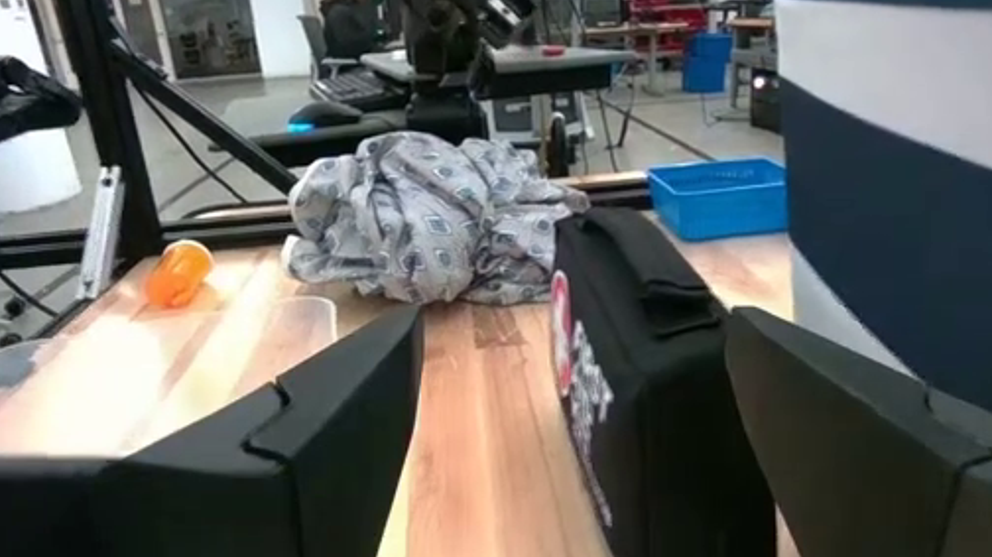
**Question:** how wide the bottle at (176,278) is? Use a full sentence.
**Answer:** From the image, the width of the bottle at (176,278) is estimated at 4.5cm.

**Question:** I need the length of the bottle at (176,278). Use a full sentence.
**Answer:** The overall length of the bottle at (176,278) works out to 6.9cm.

